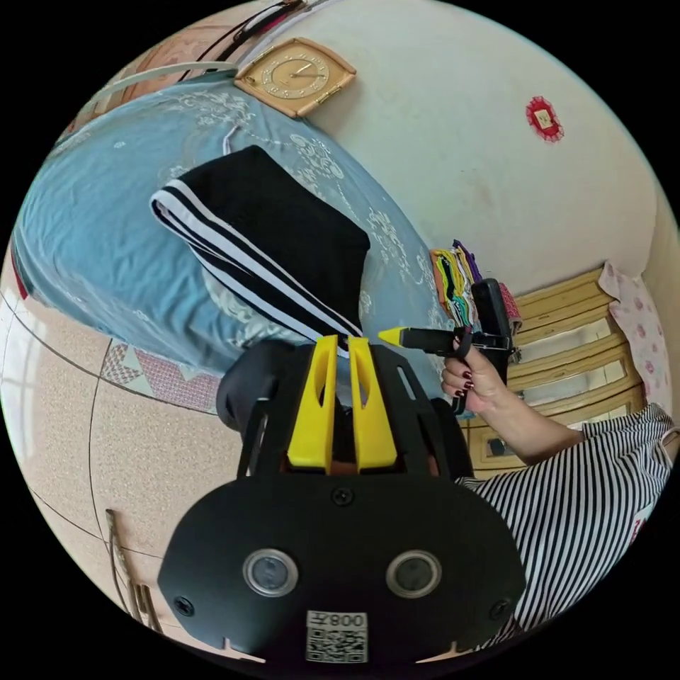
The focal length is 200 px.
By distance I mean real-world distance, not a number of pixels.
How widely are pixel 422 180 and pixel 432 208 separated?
0.730 ft

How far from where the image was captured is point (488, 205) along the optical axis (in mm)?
936

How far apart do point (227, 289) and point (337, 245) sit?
0.946 feet

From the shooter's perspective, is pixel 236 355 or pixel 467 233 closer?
pixel 236 355

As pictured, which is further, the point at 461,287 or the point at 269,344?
the point at 461,287

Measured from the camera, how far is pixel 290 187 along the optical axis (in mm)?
343

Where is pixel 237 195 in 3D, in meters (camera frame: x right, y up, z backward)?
(-0.174, 0.252, -0.250)

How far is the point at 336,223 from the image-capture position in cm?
44.2

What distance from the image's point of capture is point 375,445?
66 millimetres

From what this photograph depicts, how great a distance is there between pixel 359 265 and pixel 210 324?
0.384m

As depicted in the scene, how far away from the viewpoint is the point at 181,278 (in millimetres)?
215

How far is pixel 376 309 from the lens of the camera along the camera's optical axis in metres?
0.560

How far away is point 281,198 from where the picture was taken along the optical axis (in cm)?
32.3

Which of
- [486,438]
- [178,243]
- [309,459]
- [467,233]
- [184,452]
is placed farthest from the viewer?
[486,438]

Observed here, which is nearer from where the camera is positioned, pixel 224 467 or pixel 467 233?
pixel 224 467

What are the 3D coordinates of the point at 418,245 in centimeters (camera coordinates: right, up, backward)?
(49.3, 65.3, -114.1)

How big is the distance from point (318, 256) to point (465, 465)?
2.353 ft

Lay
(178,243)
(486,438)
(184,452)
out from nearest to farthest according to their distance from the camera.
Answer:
(178,243), (184,452), (486,438)

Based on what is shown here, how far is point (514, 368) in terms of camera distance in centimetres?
152.3

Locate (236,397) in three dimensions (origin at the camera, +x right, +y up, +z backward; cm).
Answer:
(-17.0, -8.1, -29.2)

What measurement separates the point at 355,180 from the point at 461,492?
1.072 m

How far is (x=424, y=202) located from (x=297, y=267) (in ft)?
4.099

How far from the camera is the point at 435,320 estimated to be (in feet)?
3.148
